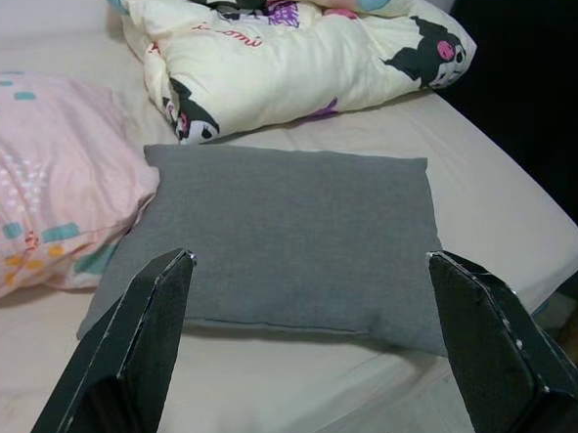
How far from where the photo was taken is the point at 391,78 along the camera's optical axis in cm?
78.6

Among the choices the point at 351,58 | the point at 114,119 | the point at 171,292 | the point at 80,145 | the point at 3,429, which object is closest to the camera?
the point at 171,292

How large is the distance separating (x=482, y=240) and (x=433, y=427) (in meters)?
0.47

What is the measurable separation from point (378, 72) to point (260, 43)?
0.805 feet

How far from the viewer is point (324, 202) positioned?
17.94 inches

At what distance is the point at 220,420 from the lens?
16.03 inches

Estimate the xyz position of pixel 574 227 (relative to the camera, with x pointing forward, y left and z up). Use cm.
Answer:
(72.4, -51.6, -1.9)

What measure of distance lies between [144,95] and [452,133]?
613 mm

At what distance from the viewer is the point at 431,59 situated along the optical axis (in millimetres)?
812

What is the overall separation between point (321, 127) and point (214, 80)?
226mm

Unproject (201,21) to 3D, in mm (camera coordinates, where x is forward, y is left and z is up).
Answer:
(699, 156, 345)

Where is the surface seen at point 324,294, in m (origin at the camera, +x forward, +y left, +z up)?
(0.413, -0.035, -0.081)

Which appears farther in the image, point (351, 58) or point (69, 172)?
point (351, 58)

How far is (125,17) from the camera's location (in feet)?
2.55

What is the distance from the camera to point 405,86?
2.646 ft

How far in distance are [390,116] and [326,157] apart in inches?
14.61

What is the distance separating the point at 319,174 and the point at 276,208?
76 millimetres

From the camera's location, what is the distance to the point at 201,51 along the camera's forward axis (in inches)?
25.22

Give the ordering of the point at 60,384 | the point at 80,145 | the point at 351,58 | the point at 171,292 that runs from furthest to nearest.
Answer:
the point at 351,58 → the point at 80,145 → the point at 171,292 → the point at 60,384

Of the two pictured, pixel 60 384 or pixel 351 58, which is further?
pixel 351 58

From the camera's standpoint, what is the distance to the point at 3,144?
0.41m

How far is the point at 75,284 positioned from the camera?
0.44 m
